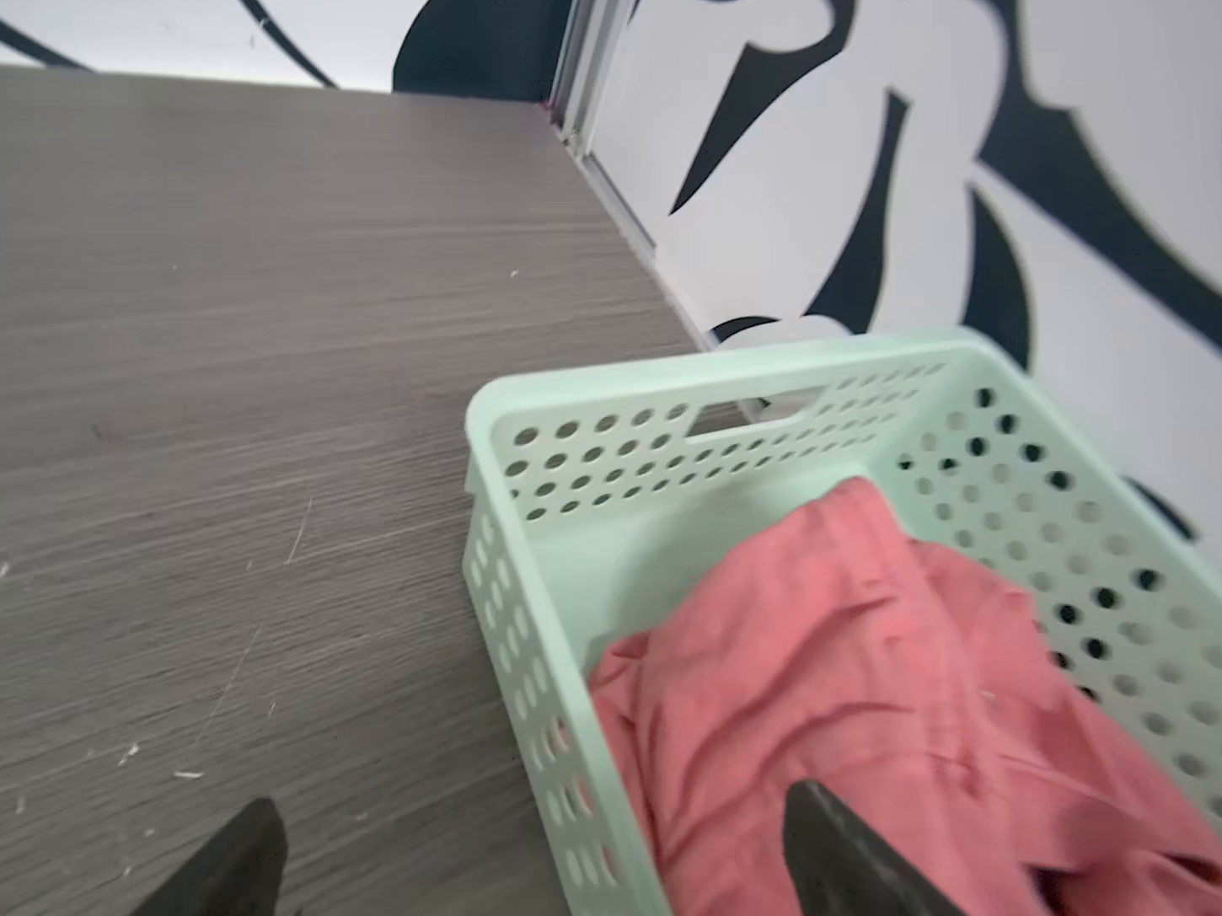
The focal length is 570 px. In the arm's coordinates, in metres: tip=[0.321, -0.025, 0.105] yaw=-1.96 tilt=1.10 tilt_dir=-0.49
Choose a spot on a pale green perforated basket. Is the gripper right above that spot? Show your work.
Pale green perforated basket: pixel (614, 504)
Going straight down, the gripper lands at: (473, 858)
Offset right in the image ≈ 0.049 m
Offset up in the image ≈ 0.116 m
Image right, in the arm's axes = (cos(yaw), sin(yaw)) = (cos(-1.96), sin(-1.96)) = (-0.379, -0.925)
Image up, in the arm's axes = (-sin(yaw), cos(yaw)) = (0.925, -0.379)
Move = offset right × image right + offset up × image up = 0.049 × (-0.379, -0.925) + 0.116 × (0.925, -0.379) = (0.089, -0.089) m
New position = tip + move = (0.321, -0.025) + (0.089, -0.089) = (0.410, -0.114) m
Length of the move = √(0.089² + (-0.089)²) = 0.126 m
Lined up (within 0.02 m)? 0.126 ≥ 0.02, so no
